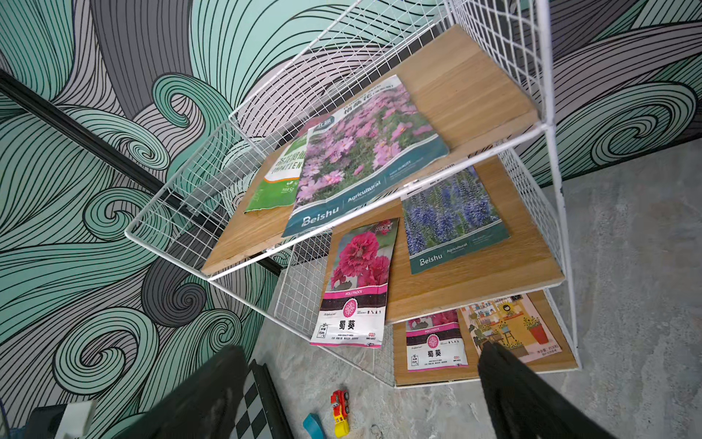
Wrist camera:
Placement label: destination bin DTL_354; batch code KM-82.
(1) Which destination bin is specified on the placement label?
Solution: The specified destination bin is DTL_354.
(2) Which one's further back, point x=637, y=423 or point x=255, y=299?
Solution: Point x=255, y=299 lies farther out.
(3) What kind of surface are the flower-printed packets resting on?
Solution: They are resting on wood-toned shelves in a white wire rack.
(4) The blue lavender bag at x=448, y=217 and point x=64, y=132: which is further from the camera?
Solution: point x=64, y=132
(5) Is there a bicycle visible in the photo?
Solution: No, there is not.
(6) Is point x=456, y=107 more remote from the camera than the pink-flower bag at x=365, y=152? True or false?
Solution: False.
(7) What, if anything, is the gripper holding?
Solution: The gripper does not appear to be holding anything.
(8) Can you see whether the red hollyhock bag at x=361, y=273 or point x=129, y=348 is farther from the camera?
Solution: I'd go with point x=129, y=348.
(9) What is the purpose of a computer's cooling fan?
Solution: A cooling fan moves air to carry heat away from the computer's components.
